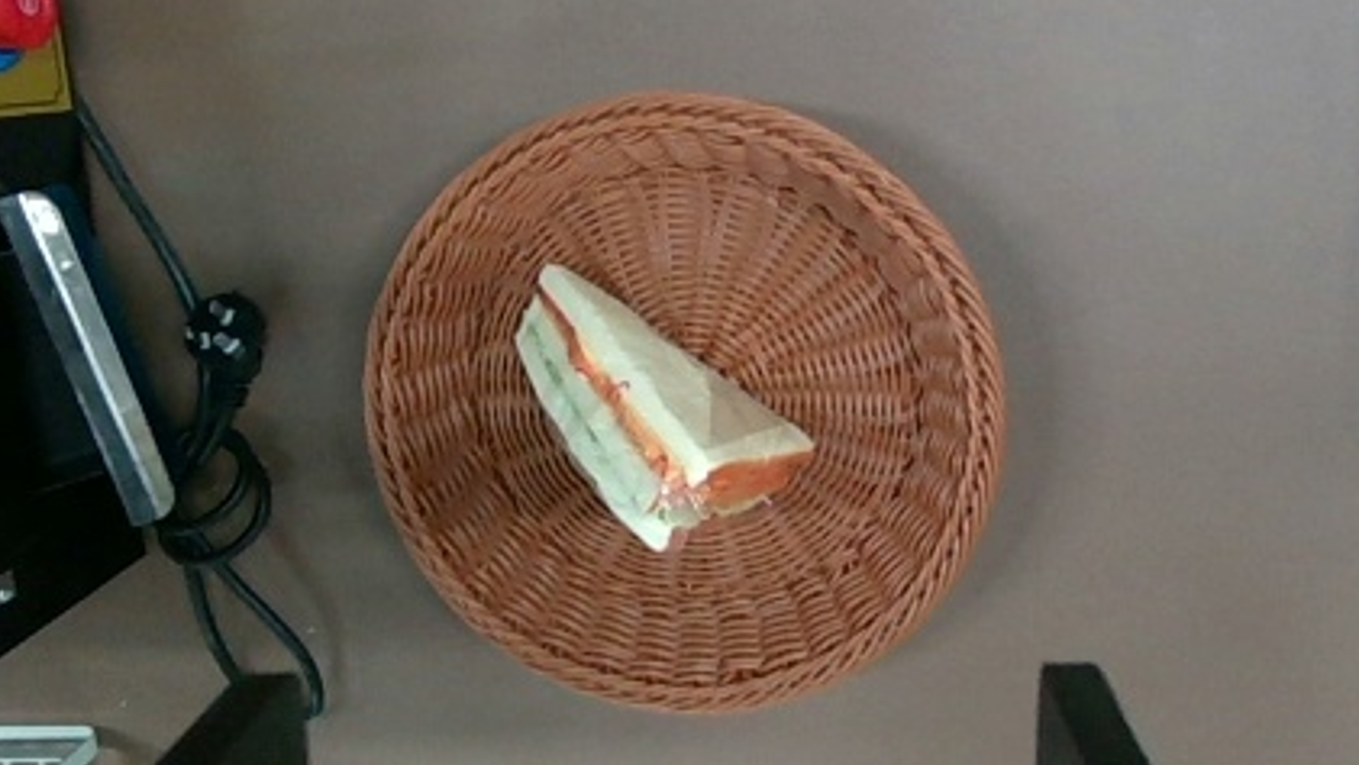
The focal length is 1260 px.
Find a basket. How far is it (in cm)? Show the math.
Location: (860, 572)
Edges: (385, 497), (987, 311)
Apparent size = √((987 − 385)² + (497 − 311)²) = 630 px
Physical size ≈ 29.5 cm
Depth = focal length × physical size / apparent size = 1260 × 29.5 / 630 = 59.0 cm
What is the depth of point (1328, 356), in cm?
60.5
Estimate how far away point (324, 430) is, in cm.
64.0
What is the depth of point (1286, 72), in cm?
58.1
